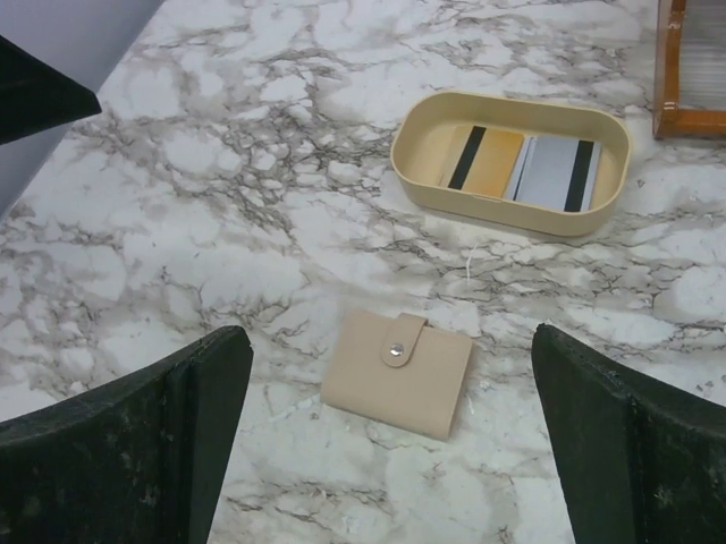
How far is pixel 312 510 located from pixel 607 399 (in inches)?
12.74

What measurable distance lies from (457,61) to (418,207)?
177mm

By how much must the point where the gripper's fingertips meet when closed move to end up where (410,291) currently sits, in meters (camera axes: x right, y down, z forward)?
(0.032, -0.003, 0.262)

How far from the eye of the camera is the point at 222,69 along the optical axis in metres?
0.603

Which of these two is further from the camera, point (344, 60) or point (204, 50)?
point (204, 50)

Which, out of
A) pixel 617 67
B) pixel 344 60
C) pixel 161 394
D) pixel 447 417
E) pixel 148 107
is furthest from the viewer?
pixel 148 107

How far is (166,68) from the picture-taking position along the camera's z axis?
635 mm

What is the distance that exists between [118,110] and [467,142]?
17.34 inches

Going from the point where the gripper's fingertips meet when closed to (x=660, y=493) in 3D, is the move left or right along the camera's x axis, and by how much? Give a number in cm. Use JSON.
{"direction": "right", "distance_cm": 3.7}

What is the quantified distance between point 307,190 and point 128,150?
0.246 metres

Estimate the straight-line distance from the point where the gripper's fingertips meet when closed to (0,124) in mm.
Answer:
238

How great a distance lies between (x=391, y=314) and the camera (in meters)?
0.408

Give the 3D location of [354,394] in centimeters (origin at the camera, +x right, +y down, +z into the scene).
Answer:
(-0.6, 9.3, 37.3)

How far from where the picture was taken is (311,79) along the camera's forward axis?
552 mm

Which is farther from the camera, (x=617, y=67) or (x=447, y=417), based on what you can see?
(x=617, y=67)

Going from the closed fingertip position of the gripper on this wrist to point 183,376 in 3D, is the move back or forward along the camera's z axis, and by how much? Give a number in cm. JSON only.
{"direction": "back", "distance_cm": 3.9}

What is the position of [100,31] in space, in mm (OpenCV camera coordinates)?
(-356, -328, 698)

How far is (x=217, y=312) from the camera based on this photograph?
0.459 meters

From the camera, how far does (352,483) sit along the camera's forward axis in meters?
0.362

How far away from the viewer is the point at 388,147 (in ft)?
1.577

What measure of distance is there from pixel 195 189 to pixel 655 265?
1.449 feet

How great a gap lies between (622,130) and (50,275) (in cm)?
56.8

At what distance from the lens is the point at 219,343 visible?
0.130 metres

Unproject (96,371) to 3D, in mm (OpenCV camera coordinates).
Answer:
(-244, 92, 472)

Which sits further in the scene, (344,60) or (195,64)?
(195,64)

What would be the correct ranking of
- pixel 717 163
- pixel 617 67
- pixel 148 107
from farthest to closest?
pixel 148 107 → pixel 617 67 → pixel 717 163

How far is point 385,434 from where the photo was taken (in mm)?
369
